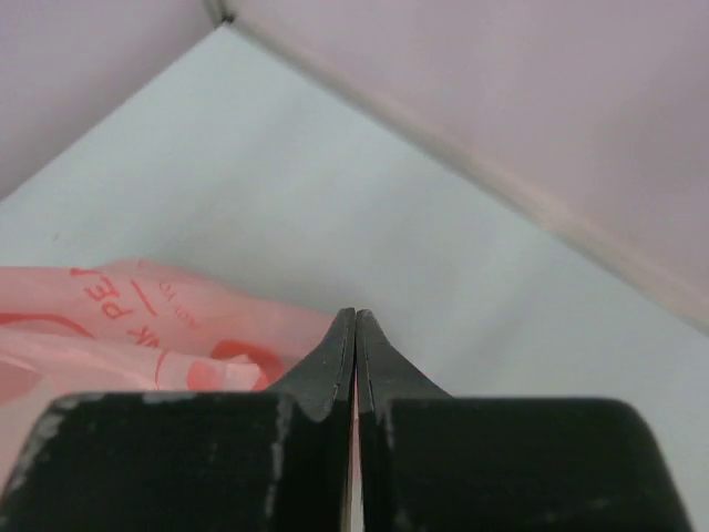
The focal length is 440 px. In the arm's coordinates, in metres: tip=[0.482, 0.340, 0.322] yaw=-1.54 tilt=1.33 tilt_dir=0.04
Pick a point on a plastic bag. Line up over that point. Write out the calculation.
Plastic bag: pixel (129, 324)
Going straight down, the gripper lands at: (383, 417)
Gap right in the image ≈ -0.237 m
Gap up in the image ≈ 0.079 m
Image right, in the arm's axes = (cos(yaw), sin(yaw)) = (cos(-1.54), sin(-1.54)) = (0.031, -1.000)
Image up, in the arm's axes = (-sin(yaw), cos(yaw)) = (1.000, 0.031)
Move = gap right × image right + gap up × image up = -0.237 × (0.031, -1.000) + 0.079 × (1.000, 0.031) = (0.072, 0.239) m
Goal = tip + move = (0.482, 0.340) + (0.072, 0.239) = (0.554, 0.579) m
Length of the move = √(0.072² + 0.239²) = 0.250 m
Lined up before moving (within 0.02 m)? 0.250 ≥ 0.02, so no
